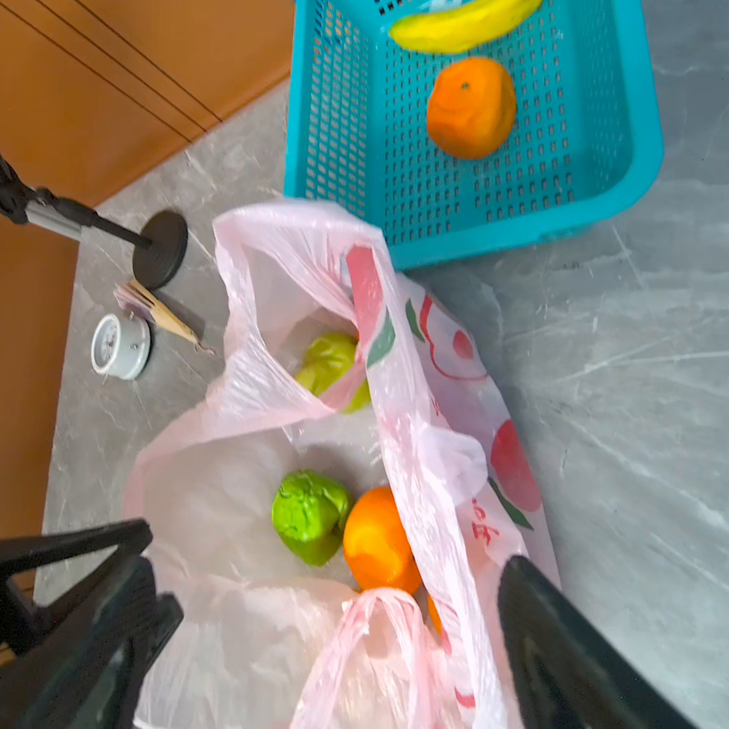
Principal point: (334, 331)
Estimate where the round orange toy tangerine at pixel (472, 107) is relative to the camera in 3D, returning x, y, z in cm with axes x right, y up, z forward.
(12.1, 17.0, 36.1)
